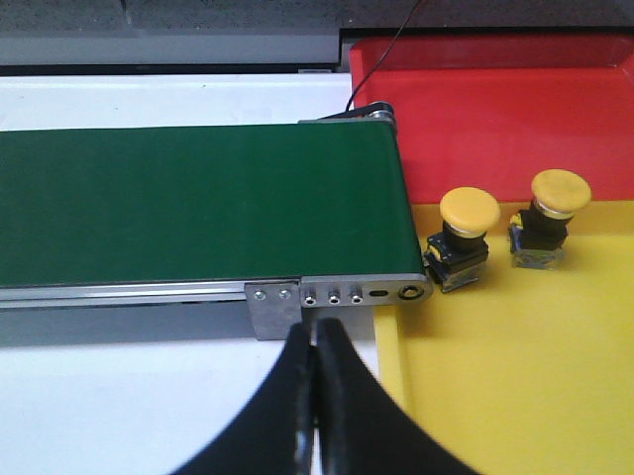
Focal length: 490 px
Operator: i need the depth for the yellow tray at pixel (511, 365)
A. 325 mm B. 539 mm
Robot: A
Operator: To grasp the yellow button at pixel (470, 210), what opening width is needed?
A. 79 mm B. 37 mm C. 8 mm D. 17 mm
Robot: B
